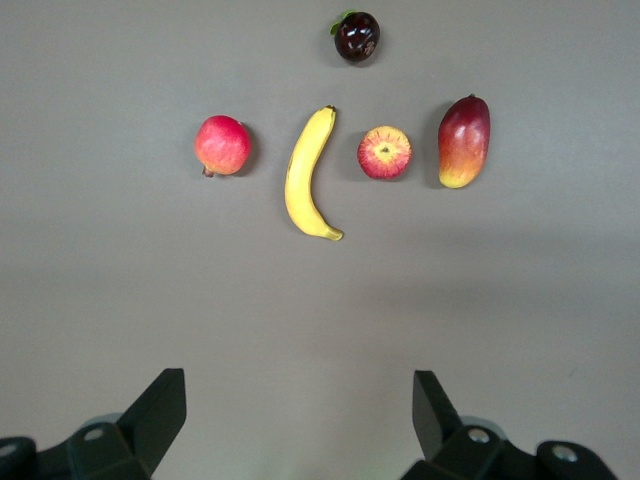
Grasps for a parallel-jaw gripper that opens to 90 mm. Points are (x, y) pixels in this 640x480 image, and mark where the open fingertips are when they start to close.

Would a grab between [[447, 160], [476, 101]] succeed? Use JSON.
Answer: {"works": false, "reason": "finger_hits_object"}

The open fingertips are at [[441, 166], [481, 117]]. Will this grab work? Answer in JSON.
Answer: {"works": false, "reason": "too_narrow"}

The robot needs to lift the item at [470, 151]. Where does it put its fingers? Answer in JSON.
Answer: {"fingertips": [[430, 143], [492, 141]]}

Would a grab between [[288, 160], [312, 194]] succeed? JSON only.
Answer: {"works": false, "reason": "finger_hits_object"}

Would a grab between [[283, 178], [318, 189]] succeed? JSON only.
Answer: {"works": true}

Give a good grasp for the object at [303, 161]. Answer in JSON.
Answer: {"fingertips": [[280, 178], [321, 176]]}

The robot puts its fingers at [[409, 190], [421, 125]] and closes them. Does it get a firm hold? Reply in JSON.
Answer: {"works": false, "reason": "slips"}

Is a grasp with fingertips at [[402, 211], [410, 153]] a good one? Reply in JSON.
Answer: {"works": false, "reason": "finger_hits_object"}

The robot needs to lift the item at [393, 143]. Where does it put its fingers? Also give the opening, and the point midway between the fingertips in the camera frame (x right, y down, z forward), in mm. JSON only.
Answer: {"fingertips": [[365, 126], [399, 181]], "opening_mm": 90, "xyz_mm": [83, -125, 538]}

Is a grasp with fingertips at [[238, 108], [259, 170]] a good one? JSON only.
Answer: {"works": false, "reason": "slips"}

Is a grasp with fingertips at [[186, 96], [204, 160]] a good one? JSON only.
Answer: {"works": false, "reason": "finger_hits_object"}

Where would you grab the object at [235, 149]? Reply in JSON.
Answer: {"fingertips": [[219, 177], [231, 113]]}

